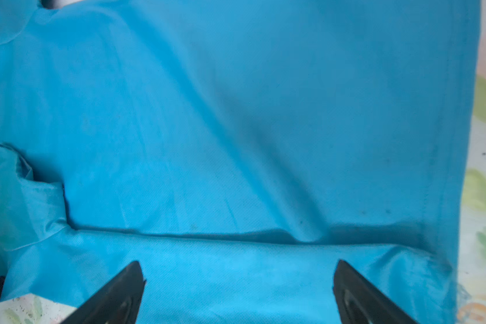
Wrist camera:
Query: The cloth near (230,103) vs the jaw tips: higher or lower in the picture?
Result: Higher
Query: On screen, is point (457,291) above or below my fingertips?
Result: Below
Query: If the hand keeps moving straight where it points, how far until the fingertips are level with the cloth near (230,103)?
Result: 10.9 centimeters
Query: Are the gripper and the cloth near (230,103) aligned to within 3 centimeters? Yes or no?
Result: No
